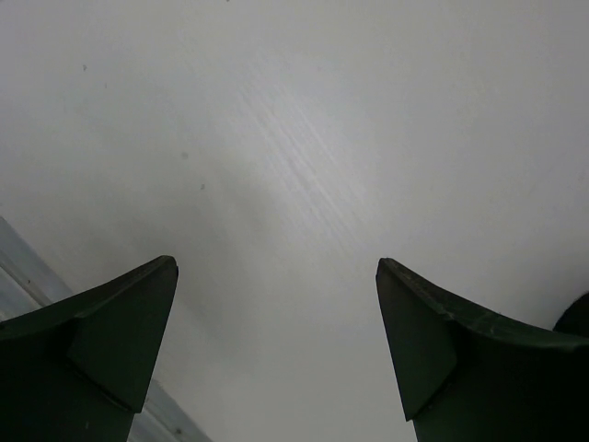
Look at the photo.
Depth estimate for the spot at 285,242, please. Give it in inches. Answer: 12 inches.
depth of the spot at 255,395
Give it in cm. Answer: 31 centimeters.
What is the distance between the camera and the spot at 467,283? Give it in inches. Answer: 14 inches.
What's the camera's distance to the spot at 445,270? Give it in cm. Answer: 34 centimeters.
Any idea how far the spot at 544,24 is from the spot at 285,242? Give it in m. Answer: 0.31 meters.
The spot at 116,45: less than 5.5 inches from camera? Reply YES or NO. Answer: NO.
